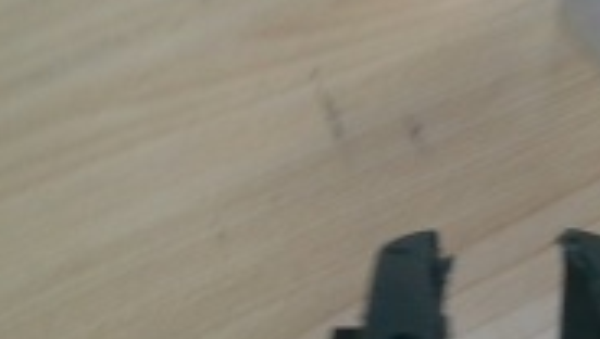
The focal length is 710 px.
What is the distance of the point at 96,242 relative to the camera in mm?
222

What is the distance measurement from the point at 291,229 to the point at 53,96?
10.7 centimetres

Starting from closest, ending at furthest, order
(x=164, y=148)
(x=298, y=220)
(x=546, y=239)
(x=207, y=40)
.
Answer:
(x=546, y=239)
(x=298, y=220)
(x=164, y=148)
(x=207, y=40)

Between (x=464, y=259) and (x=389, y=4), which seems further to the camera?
(x=389, y=4)

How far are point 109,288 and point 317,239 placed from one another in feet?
0.203

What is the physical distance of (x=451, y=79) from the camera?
21.6 cm

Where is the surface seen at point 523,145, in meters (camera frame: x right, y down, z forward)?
(0.064, -0.007, 0.196)

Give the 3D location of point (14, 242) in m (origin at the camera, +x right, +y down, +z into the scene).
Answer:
(-0.085, 0.023, 0.231)

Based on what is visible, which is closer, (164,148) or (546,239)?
(546,239)

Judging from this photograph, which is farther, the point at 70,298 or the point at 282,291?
the point at 70,298

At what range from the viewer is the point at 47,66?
27.2cm

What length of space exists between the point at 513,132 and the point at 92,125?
0.449 ft

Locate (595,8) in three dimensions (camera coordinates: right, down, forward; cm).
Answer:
(8.6, -4.8, 20.2)

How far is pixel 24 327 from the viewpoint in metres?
0.213

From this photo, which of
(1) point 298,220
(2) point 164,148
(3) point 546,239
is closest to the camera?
(3) point 546,239

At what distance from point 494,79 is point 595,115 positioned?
0.108 ft

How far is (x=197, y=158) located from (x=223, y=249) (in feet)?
0.115

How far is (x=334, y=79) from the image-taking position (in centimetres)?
23.0

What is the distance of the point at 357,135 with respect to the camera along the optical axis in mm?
216

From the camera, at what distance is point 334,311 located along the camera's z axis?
186 millimetres

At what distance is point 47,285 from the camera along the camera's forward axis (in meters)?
0.219

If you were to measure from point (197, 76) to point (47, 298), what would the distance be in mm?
84

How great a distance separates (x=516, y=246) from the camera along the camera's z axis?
0.590 feet
